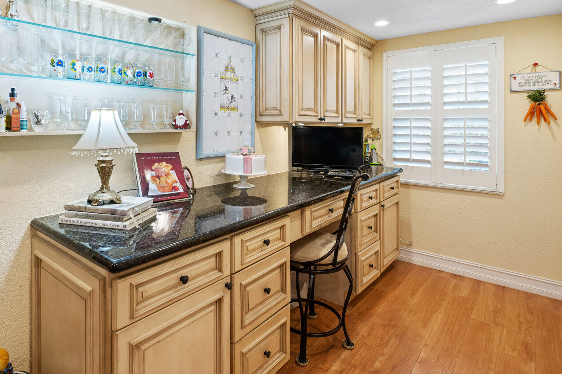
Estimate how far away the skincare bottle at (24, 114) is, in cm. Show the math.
Endpoints: (23, 101), (23, 131)
Real size ≈ 12.5 cm
Size in pixels = 131 - 101 = 30 px
Focal length ≈ 330 px
Depth = focal length · real size / size in pixels = 330 · 12.5 / 30 = 137.5 cm
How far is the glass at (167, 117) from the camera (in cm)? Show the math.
Endpoints: (166, 103), (166, 129)
Real size ≈ 14.2 cm
Size in pixels = 129 - 103 = 26 px
Depth = focal length · real size / size in pixels = 330 · 14.2 / 26 = 180.2 cm
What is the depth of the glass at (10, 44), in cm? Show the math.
Endpoints: (8, 22), (10, 72)
Real size ≈ 20.2 cm
Size in pixels = √((10 - 8)² + (72 - 22)²) = 50 px
Depth = focal length · real size / size in pixels = 330 · 20.2 / 50 = 133.3 cm
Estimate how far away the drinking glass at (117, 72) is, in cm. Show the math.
Endpoints: (116, 58), (116, 83)
Real size ≈ 12.7 cm
Size in pixels = 83 - 58 = 25 px
Depth = focal length · real size / size in pixels = 330 · 12.7 / 25 = 167.6 cm
